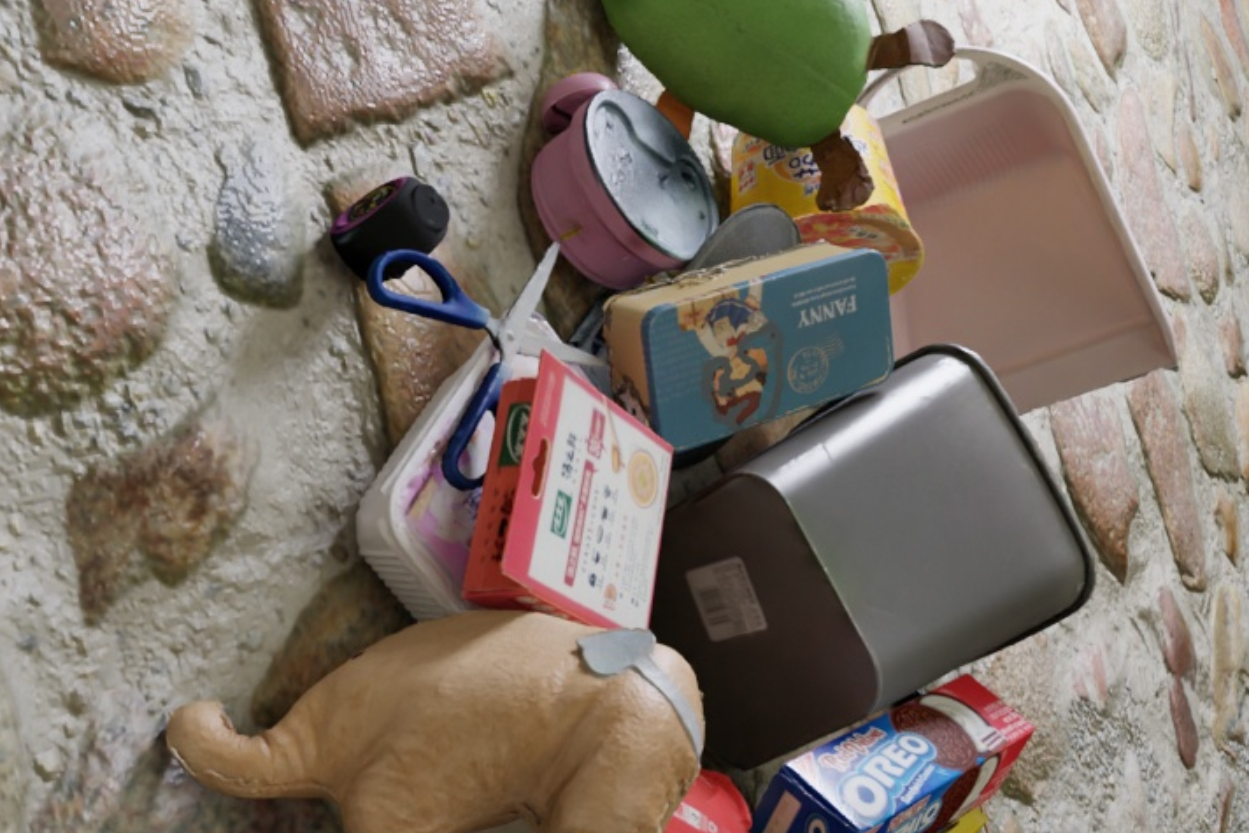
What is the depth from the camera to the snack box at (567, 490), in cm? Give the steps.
Edge pixels: (550, 352), (502, 608)
True span across the view ~ 12.8 cm
Span in the image = sqrt((550 - 502)**2 + (608 - 352)**2) = 260 px
Focal length ~ 1610 px
Distance = focal length * true span / span in the image = 1610 * 12.8 / 260 = 79.3 cm
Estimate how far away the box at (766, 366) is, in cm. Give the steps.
Edge pixels: (610, 384), (888, 291)
True span across the view ~ 17.1 cm
Span in the image = sqrt((888 - 610)**2 + (384 - 291)**2) = 293 px
Distance = focal length * true span / span in the image = 1610 * 17.1 / 293 = 94.0 cm
